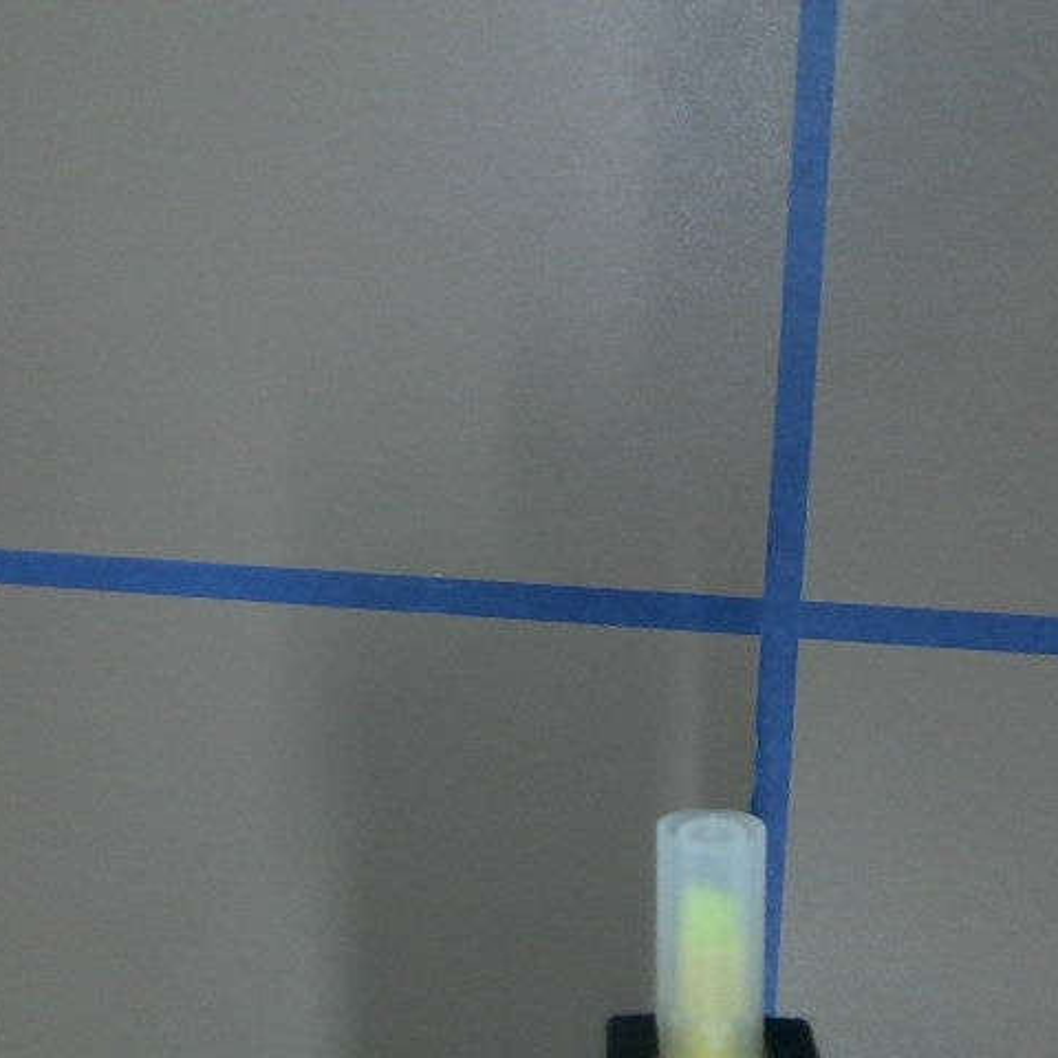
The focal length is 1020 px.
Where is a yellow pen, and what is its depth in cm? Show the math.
Location: (708, 929)
Edges: (658, 934), (764, 935)
Span in pixels = sqrt((764 - 658)^2 + (935 - 934)^2) = 106 px
Actual span ≈ 1.6 cm
Depth = focal length * actual span / span in pixels = 1020 * 1.6 / 106 = 15.4 cm
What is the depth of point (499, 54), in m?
0.280
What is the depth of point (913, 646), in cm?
26.8
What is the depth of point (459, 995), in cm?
28.1
